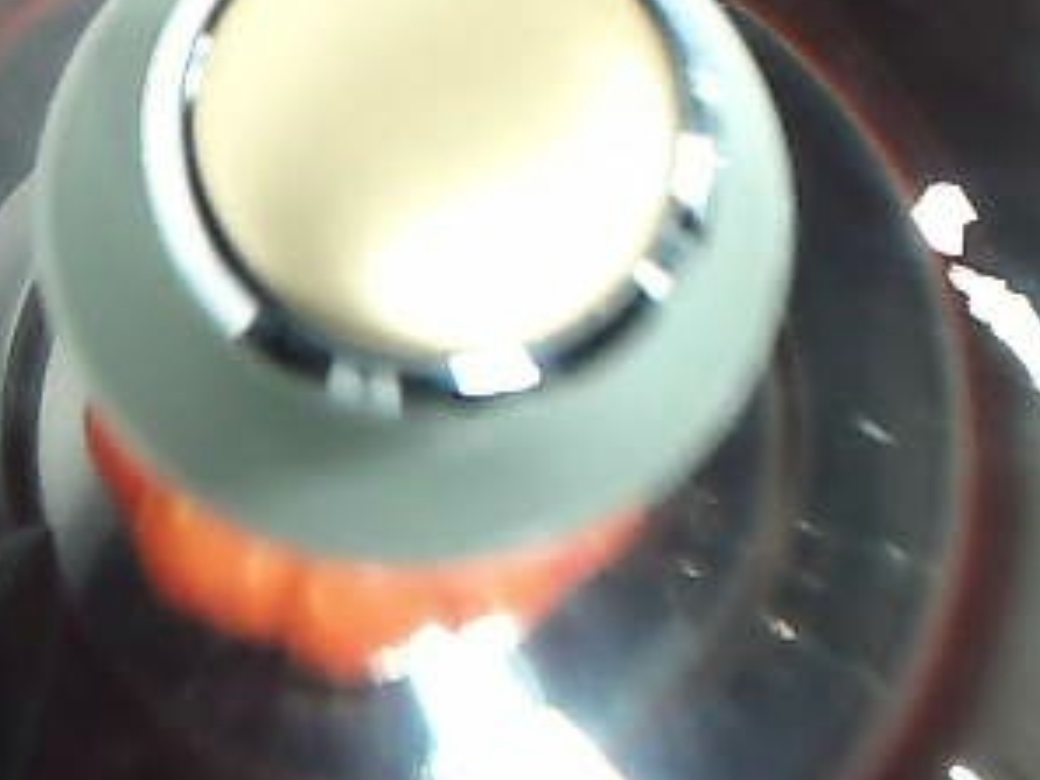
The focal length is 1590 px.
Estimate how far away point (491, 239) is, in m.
0.132
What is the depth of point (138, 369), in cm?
14.0
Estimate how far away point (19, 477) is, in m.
0.272
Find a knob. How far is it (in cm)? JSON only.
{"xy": [418, 201], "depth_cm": 13.2}
